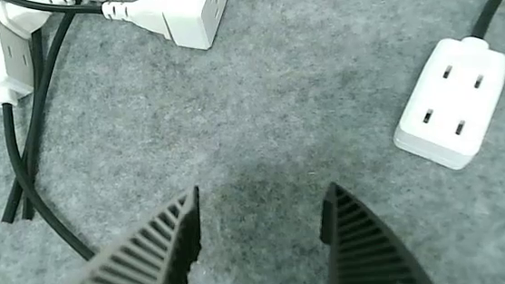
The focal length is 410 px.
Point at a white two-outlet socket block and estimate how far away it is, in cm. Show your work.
Pixel: (452, 102)
Edges: (429, 159), (478, 38)
Size in pixels = √((478 − 429)² + (159 − 38)²) = 131 px
True size ≈ 5.6 cm
Depth = focal length × true size ÷ size in pixels = 410 × 5.6 ÷ 131 = 17.5 cm
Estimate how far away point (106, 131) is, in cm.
21.4
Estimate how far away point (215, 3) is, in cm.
21.4
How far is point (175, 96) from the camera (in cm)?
21.4
